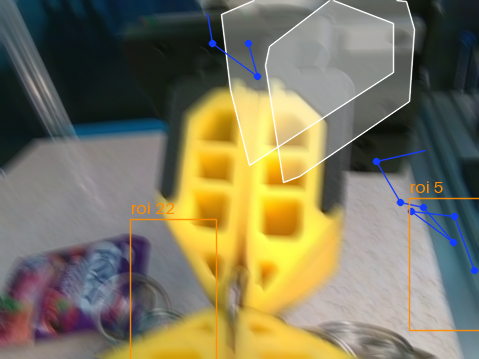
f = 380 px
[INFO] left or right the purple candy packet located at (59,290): Left
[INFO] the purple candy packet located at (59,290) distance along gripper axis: 24 centimeters
